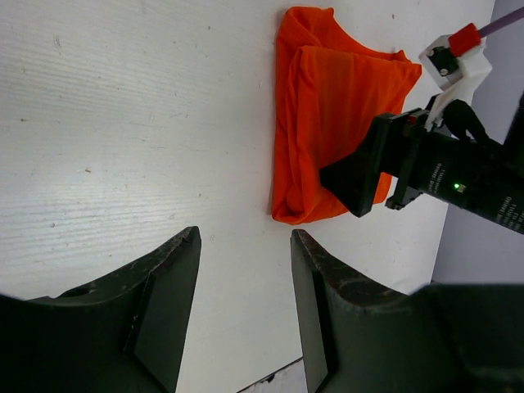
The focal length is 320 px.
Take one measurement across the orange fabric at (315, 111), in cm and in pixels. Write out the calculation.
Physical size ~ 19.8 cm
Opposite edges: (273, 190), (355, 40)
Apparent size = sqrt((355 - 273)**2 + (190 - 40)**2) = 171 px
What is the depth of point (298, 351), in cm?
45.5
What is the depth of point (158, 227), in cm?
26.8
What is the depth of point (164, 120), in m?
0.251
